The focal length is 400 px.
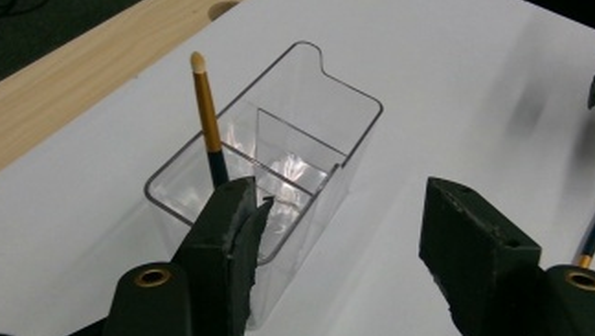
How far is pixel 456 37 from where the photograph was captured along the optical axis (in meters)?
0.432

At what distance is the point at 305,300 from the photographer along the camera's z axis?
0.806 feet

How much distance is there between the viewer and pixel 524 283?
7.0cm

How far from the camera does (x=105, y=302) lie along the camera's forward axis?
23.1 centimetres

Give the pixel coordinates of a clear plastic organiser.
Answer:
(322, 118)

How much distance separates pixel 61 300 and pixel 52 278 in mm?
16

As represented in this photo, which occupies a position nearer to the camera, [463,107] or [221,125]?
[221,125]

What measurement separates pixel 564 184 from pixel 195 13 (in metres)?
0.394

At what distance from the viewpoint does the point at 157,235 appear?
25.9cm

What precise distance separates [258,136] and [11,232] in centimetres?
16.6

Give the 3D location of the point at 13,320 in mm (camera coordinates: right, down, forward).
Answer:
(-157, 85, 220)

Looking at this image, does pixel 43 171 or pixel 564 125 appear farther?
pixel 564 125

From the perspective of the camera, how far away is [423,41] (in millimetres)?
420

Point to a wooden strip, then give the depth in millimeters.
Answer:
(56, 83), 354 millimeters

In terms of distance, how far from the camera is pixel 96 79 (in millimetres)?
362

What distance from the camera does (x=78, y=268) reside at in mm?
240

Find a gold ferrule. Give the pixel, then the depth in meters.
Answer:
(210, 114), 0.177 meters

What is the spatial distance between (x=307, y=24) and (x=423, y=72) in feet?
0.415

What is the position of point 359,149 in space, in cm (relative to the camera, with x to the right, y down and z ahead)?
(3.4, -1.0, 22.0)

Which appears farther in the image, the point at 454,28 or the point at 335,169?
the point at 454,28
